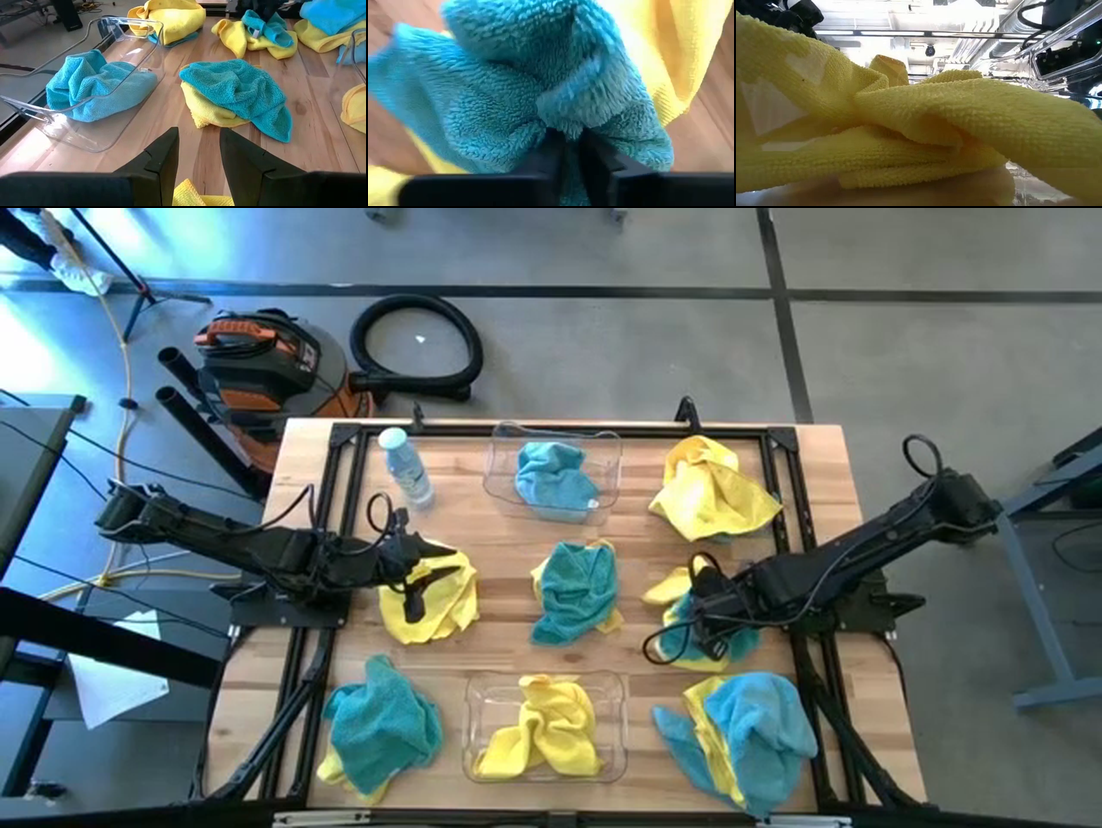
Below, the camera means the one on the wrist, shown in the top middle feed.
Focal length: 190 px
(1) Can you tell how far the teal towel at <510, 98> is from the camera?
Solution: 9.0cm
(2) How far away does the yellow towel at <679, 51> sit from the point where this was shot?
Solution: 10.6cm
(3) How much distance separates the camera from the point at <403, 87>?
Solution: 10.1cm
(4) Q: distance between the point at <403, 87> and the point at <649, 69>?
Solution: 13.6cm
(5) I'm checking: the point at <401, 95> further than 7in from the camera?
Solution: no
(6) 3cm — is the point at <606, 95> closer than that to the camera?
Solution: no
